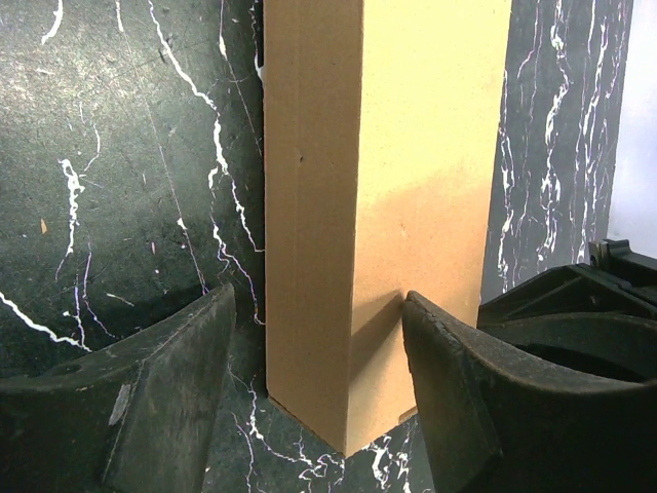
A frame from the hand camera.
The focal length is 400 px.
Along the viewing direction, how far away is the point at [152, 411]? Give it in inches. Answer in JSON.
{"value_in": 3.1}
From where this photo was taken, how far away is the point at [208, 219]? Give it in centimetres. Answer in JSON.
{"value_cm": 14.7}
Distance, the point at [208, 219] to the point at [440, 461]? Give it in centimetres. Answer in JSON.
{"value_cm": 10.7}
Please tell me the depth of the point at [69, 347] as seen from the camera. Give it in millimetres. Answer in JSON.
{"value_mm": 123}
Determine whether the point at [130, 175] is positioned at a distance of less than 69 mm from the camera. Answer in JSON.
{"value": false}
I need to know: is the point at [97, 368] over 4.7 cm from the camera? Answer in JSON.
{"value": true}
